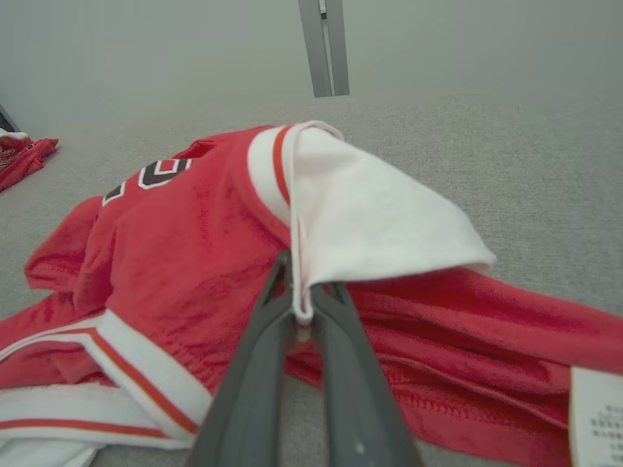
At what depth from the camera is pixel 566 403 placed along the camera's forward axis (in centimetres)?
11.0

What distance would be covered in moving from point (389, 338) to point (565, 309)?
0.061 meters

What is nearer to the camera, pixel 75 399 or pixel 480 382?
pixel 480 382

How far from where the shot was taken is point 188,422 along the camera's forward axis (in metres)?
0.107

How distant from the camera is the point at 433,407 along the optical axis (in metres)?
0.123

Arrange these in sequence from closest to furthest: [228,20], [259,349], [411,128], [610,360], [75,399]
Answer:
[259,349]
[610,360]
[75,399]
[411,128]
[228,20]

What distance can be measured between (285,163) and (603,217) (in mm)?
178

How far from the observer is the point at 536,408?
0.111 meters

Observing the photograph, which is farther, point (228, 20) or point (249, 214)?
point (228, 20)

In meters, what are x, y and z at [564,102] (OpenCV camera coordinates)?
(0.212, -0.110, 0.273)

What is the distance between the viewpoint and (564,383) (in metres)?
0.106

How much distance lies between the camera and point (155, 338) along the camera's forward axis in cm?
11.3

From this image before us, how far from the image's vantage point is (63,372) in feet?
0.454

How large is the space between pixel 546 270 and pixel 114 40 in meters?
0.901

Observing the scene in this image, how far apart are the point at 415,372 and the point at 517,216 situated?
0.113 metres

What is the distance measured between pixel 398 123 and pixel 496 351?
216 millimetres

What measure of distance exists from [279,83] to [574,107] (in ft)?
1.832

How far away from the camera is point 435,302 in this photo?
120mm

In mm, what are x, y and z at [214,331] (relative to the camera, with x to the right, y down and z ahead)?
(-35, 35, 113)

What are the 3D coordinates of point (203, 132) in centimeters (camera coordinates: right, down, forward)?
(-11.8, -11.0, 34.2)

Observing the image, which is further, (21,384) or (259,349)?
(21,384)

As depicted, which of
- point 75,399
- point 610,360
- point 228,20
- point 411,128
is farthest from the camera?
point 228,20

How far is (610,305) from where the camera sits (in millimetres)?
142
